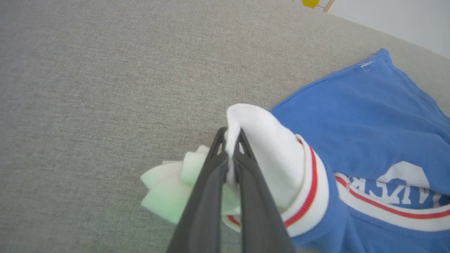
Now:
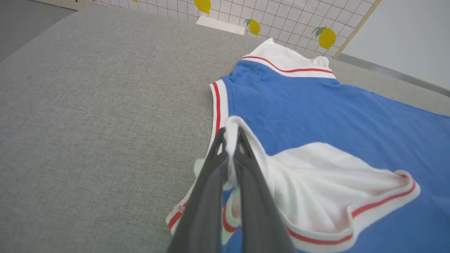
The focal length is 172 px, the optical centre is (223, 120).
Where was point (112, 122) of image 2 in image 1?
[32, 64]
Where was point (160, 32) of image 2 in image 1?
out of view
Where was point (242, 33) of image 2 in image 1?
out of view
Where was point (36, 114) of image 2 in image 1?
out of view
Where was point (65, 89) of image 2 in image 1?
out of view
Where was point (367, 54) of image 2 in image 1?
[356, 14]
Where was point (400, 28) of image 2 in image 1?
out of view
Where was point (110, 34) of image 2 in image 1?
out of view
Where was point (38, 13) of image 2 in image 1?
out of view
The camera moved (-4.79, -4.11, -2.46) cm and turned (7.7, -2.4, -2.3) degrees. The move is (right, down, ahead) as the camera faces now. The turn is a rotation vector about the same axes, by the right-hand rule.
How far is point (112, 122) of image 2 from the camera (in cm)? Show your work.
Same point in image 1: (32, 64)
Lens distortion: too large to triangulate
Depth by eye ≈ 19.2 cm
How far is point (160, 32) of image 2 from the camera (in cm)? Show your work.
Same point in image 1: out of view, so can't triangulate
Depth by eye ≈ 31.0 cm
